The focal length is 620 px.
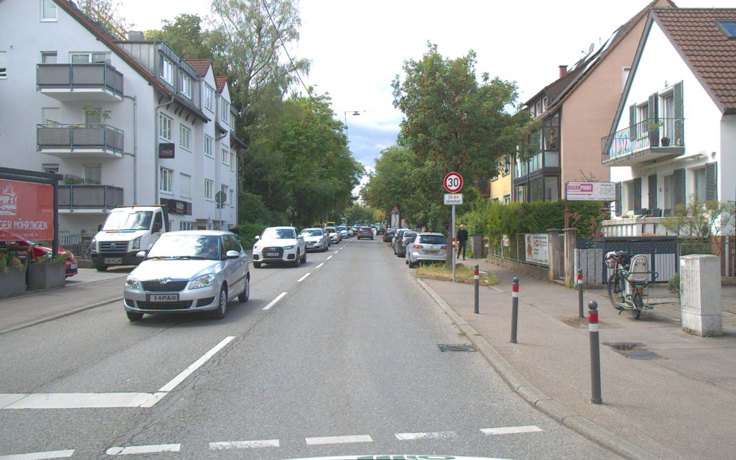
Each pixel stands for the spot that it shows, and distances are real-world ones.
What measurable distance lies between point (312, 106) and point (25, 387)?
55.9m

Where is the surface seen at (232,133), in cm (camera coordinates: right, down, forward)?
(-1032, -643, 4518)

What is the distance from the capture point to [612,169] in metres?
26.6

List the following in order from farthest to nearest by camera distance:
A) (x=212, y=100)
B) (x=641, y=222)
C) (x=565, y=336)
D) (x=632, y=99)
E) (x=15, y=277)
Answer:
1. (x=212, y=100)
2. (x=632, y=99)
3. (x=641, y=222)
4. (x=15, y=277)
5. (x=565, y=336)

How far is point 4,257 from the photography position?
1347cm

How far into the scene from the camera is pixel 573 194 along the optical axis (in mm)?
16958

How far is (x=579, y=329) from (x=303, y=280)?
31.8ft

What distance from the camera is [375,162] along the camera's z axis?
53.2 meters

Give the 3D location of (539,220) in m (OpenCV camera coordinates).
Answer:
(5.46, -0.18, 20.47)

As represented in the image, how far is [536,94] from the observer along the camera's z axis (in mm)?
38278

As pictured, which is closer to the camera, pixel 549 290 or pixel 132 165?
pixel 549 290

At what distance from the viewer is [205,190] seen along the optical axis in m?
37.6

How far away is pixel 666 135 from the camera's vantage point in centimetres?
2055

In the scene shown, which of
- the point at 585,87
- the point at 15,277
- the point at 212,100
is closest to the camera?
the point at 15,277

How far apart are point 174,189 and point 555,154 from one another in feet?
67.3

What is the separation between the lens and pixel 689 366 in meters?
7.23

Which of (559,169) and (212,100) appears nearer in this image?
(559,169)

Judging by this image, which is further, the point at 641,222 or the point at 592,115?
the point at 592,115

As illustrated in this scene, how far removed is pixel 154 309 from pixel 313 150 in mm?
50654

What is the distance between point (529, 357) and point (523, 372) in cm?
95

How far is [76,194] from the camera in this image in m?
28.2

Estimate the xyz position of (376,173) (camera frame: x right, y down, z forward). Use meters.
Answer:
(0.19, -4.36, 54.00)

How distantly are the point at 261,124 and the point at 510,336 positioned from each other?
151ft
